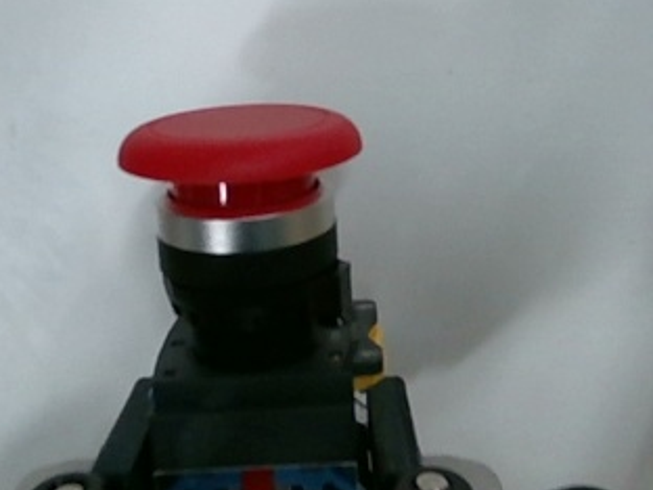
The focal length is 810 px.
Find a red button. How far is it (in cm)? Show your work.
Position in the image: (237, 162)
Edge pixels: (120, 161), (346, 161)
Apparent span = 346 - 120 = 226 px
Real span ~ 3.7 cm
Distance from the camera = focal length * real span / apparent span = 810 * 3.7 / 226 = 13.3 cm
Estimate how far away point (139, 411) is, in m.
0.144
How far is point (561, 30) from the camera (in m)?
0.176
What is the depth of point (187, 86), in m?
0.177
